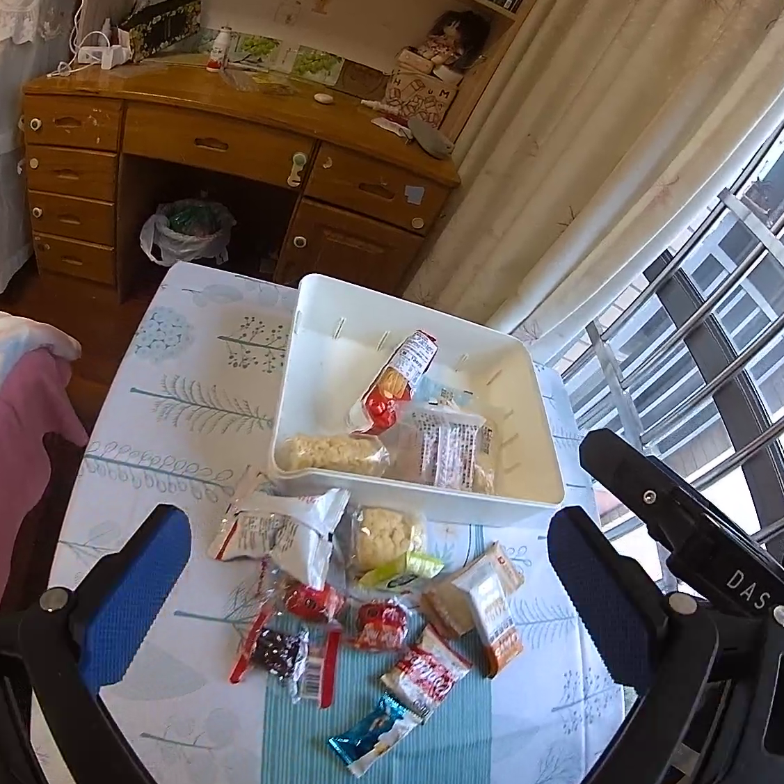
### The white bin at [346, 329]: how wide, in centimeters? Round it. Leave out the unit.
32

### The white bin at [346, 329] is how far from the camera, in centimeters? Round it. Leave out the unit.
54

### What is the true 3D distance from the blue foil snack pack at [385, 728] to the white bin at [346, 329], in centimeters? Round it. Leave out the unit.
45

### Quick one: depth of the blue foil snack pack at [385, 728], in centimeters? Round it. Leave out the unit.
28

